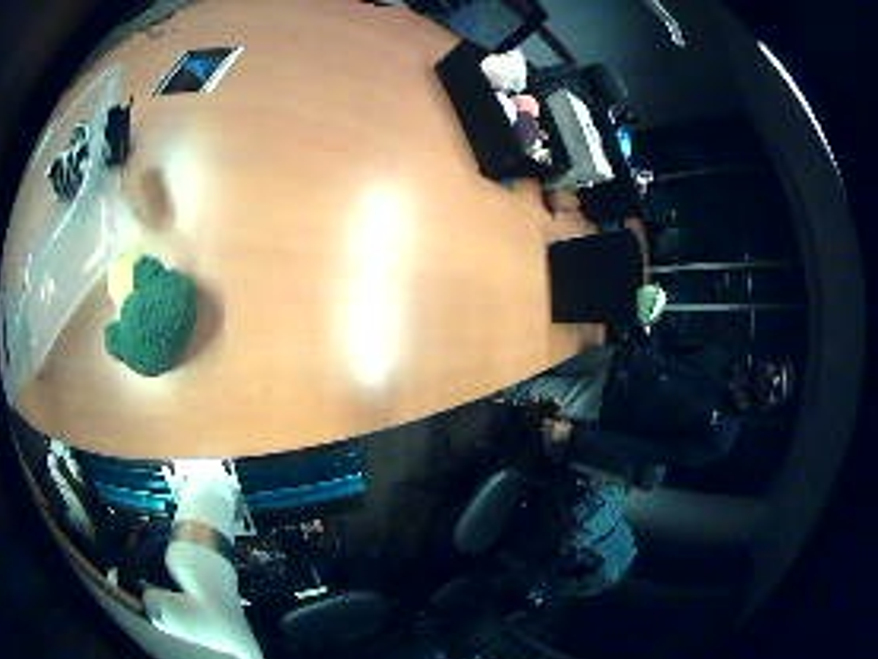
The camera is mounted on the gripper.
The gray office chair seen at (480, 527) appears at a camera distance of 93 cm.
